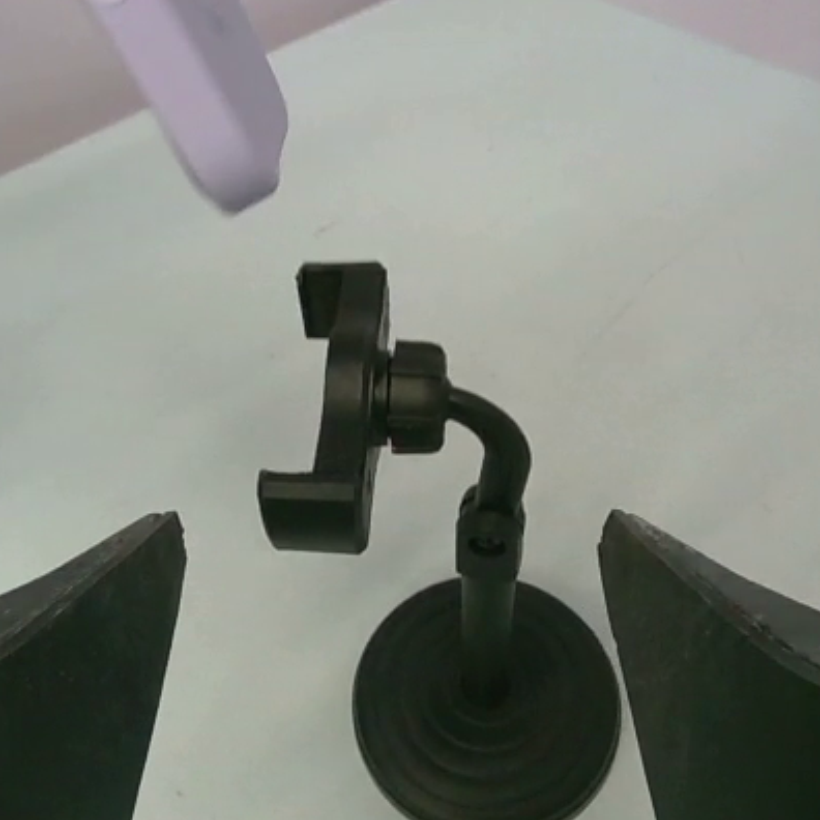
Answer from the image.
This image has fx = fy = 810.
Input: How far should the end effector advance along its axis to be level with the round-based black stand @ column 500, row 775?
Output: 1.7cm.
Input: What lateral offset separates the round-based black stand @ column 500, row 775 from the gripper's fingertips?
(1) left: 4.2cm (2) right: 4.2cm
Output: (2)
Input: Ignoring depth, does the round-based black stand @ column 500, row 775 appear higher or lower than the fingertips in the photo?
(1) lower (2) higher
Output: (1)
